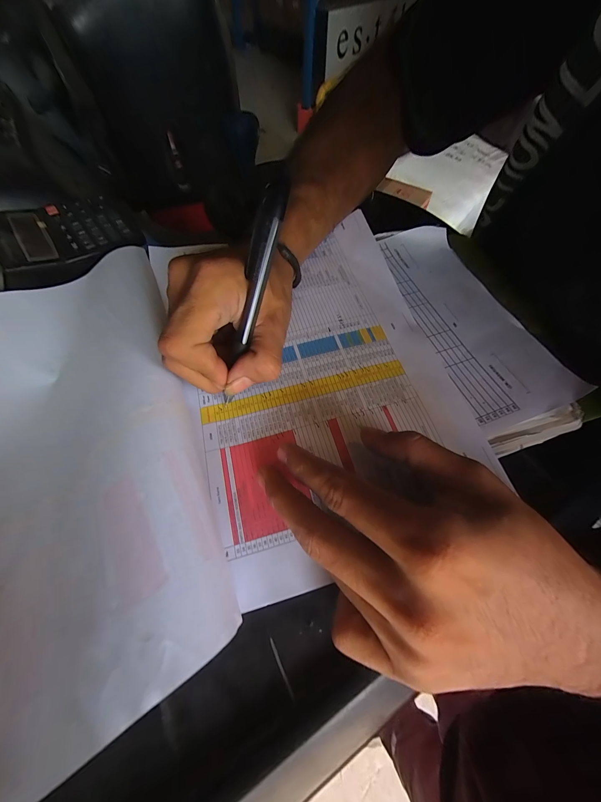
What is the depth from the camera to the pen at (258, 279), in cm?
16.7
